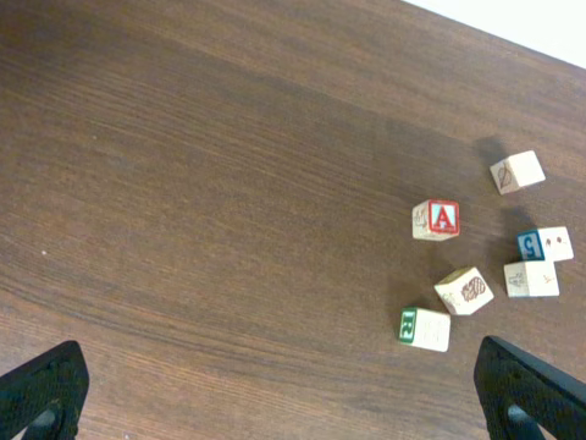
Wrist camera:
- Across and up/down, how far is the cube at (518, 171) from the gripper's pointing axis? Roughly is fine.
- 23 centimeters to the right; 5 centimeters down
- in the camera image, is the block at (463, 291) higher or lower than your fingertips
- higher
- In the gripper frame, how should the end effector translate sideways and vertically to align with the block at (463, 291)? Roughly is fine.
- 16 centimeters to the right; 13 centimeters down
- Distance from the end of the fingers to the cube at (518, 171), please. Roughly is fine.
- around 37 centimeters
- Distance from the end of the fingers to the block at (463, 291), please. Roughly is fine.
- around 29 centimeters
